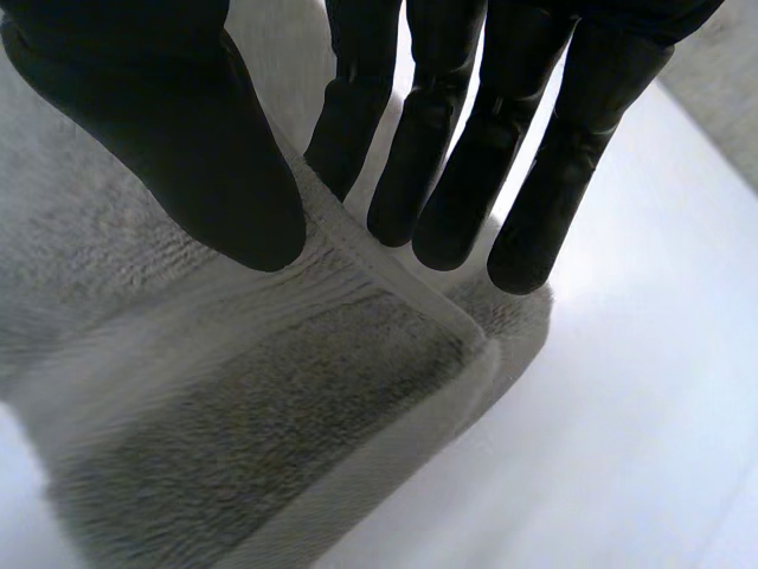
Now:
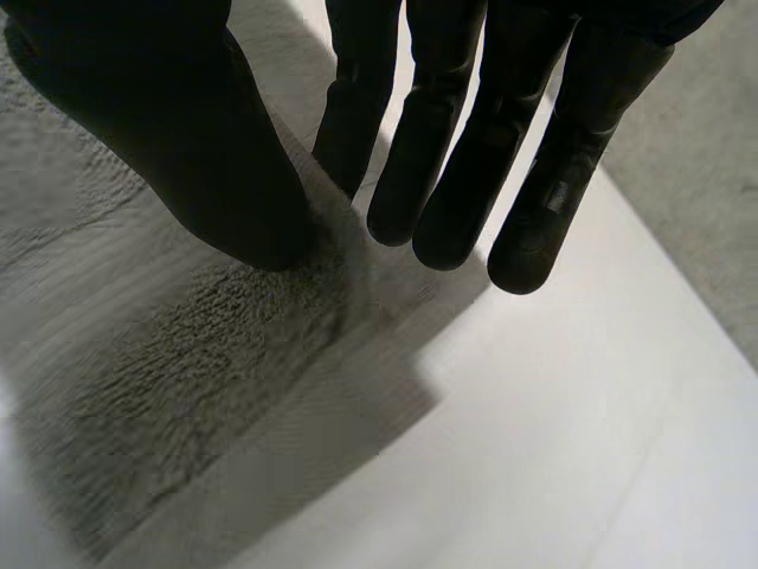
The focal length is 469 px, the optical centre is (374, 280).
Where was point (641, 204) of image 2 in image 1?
[753, 175]
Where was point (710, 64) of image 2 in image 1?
out of view
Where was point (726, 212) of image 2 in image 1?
out of view
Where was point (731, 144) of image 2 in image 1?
out of view
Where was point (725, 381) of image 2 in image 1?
out of view
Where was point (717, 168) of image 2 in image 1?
out of view
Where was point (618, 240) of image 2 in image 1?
[726, 215]
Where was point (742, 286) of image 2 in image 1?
out of view
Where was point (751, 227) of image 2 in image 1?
out of view
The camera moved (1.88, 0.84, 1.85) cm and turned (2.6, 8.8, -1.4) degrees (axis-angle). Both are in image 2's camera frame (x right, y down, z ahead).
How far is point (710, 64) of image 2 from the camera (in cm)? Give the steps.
In image 1: out of view, so can't triangulate
Depth by eye ~ 49.6 cm
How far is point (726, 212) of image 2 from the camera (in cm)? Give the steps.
In image 1: out of view, so can't triangulate
Depth by eye ~ 52.5 cm
